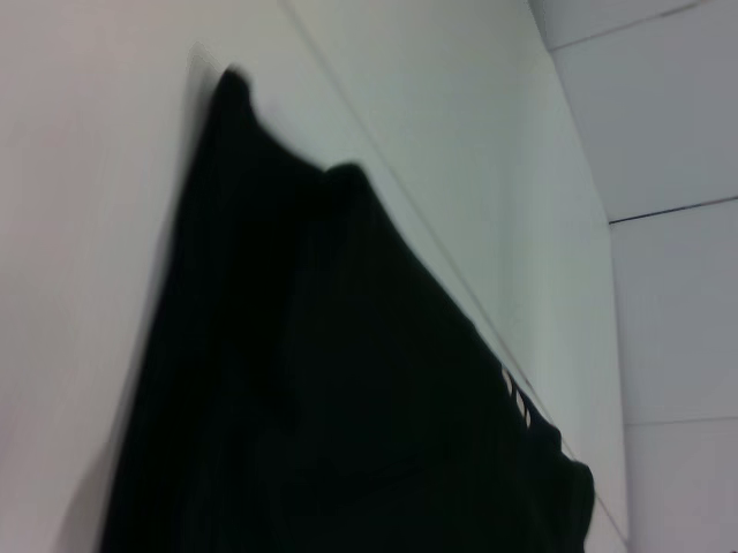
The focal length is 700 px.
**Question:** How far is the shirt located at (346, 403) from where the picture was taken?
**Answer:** 32.7cm or so.

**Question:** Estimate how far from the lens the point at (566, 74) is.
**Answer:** Close to 102.0cm.

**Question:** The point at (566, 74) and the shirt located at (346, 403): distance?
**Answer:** They're about 83.6cm apart.

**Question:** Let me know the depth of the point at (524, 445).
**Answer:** Maybe 55.3cm.

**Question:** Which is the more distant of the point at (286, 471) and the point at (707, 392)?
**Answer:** I'd go with the point at (707, 392).

